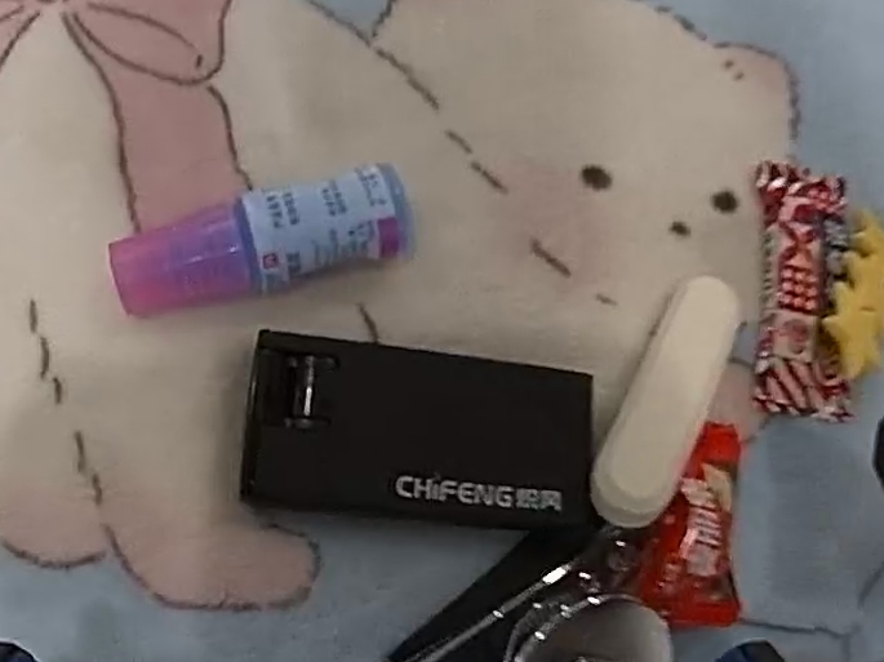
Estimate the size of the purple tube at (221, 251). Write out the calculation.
True size: about 5.6 cm
Edge pixels: (114, 278), (407, 205)
Apparent size = sqrt((407 - 114)^2 + (278 - 205)^2) = 302 px
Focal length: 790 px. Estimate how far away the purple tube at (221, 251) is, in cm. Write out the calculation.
Depth = focal length * true size / apparent size = 790 * 5.6 / 302 = 14.6 cm
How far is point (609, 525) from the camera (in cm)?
15.6
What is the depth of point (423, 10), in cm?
17.1
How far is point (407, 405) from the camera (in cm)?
14.8
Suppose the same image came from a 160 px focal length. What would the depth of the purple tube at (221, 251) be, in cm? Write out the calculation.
Depth = focal length * true size / apparent size = 160 * 5.6 / 302 = 3.0 cm
